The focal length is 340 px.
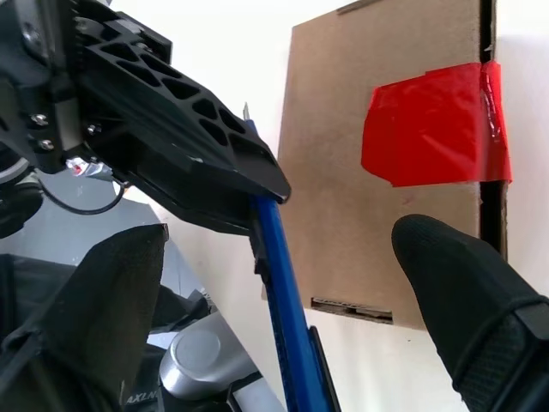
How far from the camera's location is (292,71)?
0.171 m

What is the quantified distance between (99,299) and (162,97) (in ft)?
0.191

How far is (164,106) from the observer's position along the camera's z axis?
0.095 m

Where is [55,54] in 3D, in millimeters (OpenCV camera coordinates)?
(-58, -42, 91)

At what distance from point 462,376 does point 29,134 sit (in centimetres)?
12.9

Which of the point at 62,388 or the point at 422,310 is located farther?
the point at 422,310

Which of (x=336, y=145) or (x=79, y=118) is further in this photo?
(x=336, y=145)

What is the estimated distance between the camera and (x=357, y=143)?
14.2 cm

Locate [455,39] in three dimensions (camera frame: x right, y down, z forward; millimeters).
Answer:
(71, -63, 125)

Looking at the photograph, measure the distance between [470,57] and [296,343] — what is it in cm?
11.7

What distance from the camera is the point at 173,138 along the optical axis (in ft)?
0.306

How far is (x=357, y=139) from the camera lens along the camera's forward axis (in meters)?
0.142

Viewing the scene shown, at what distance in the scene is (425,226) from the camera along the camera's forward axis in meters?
0.088

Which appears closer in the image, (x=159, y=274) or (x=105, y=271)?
(x=105, y=271)

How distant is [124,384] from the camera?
0.222 ft

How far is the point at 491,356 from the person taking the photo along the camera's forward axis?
61 mm

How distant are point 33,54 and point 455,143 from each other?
134 millimetres
